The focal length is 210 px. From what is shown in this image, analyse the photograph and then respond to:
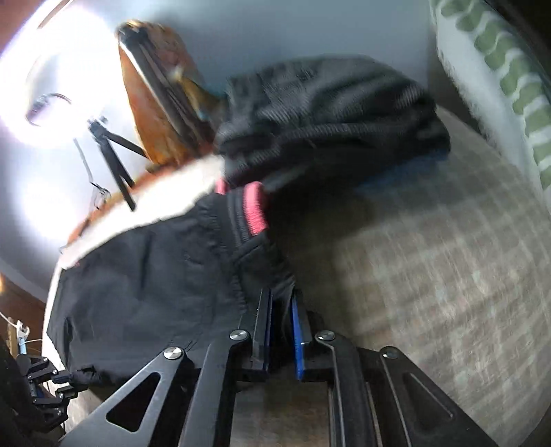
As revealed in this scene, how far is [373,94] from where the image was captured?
0.138 metres

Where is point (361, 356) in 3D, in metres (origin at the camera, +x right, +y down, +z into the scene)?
(0.032, 0.046, 0.067)

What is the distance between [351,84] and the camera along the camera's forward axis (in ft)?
0.505

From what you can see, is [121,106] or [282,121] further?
[121,106]

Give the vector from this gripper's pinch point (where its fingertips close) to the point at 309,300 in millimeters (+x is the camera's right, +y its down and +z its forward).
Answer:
(27, 19, 47)

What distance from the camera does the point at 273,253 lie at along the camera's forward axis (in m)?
0.133

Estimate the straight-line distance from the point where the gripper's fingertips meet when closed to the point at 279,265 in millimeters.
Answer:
18

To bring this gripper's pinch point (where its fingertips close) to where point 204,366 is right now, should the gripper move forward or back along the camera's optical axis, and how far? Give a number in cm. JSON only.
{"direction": "back", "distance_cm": 7.0}

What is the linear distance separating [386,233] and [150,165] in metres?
0.479

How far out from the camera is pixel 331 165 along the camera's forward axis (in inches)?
6.61

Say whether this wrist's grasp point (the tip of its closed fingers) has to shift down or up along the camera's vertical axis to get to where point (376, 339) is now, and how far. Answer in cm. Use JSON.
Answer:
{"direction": "down", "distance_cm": 4.6}

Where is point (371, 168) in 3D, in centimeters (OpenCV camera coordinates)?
(8.3, -6.1, 17.0)

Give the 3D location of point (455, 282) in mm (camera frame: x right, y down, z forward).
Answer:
(162, 42, 140)

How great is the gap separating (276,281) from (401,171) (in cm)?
19.6

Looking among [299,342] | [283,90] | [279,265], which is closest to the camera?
[299,342]

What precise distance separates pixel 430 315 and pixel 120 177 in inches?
19.49

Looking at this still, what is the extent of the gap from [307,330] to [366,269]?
0.115 meters

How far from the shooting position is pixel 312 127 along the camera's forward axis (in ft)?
0.516

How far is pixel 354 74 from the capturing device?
0.527ft

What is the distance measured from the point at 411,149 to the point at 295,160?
11.1cm

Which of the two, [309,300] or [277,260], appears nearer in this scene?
[277,260]

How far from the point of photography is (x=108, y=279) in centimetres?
24.0

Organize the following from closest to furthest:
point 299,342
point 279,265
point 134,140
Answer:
point 299,342, point 279,265, point 134,140

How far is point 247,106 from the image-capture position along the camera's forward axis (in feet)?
0.722

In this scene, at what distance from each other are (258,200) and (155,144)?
0.975 ft

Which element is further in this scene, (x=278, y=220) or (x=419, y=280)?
(x=278, y=220)

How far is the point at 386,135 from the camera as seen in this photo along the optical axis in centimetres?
14.5
